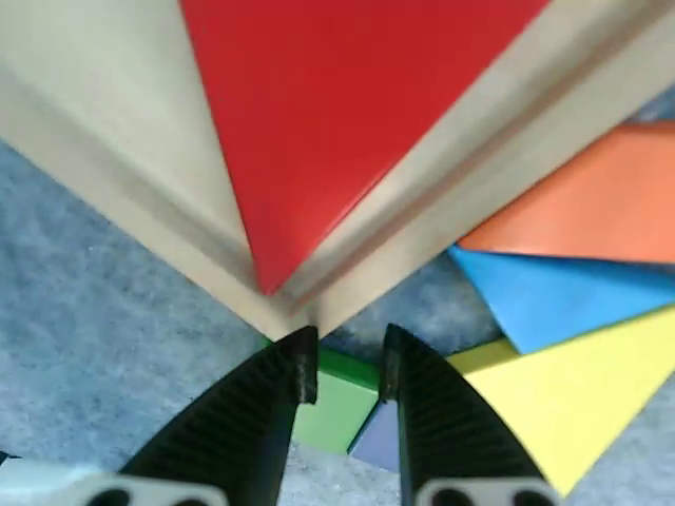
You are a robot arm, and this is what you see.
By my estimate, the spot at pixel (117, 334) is 15cm from the camera.
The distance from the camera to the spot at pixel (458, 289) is 11cm.
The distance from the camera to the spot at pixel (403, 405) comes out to 9cm.
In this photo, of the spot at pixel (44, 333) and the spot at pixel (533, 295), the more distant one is the spot at pixel (44, 333).
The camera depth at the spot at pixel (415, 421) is 9cm.
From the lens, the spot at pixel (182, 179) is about 11cm away.
